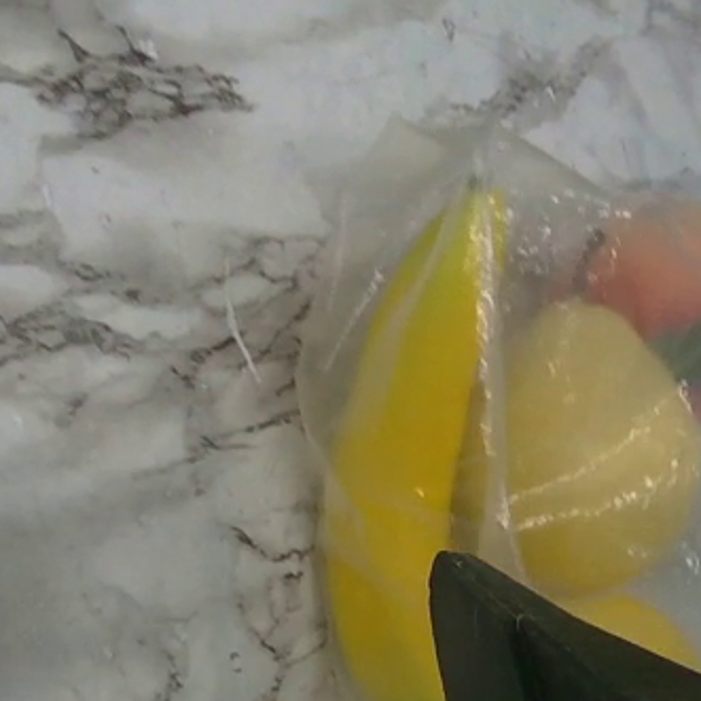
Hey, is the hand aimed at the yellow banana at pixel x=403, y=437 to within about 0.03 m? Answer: No.
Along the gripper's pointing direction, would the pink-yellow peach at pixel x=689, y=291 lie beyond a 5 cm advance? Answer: Yes.
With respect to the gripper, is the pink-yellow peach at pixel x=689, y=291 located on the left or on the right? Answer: Right.
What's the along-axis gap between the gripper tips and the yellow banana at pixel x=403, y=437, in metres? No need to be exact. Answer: 0.07 m.
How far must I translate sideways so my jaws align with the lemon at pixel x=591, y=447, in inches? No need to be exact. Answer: Right: 4 in.
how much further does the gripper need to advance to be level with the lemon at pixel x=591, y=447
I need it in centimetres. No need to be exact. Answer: 7 cm.
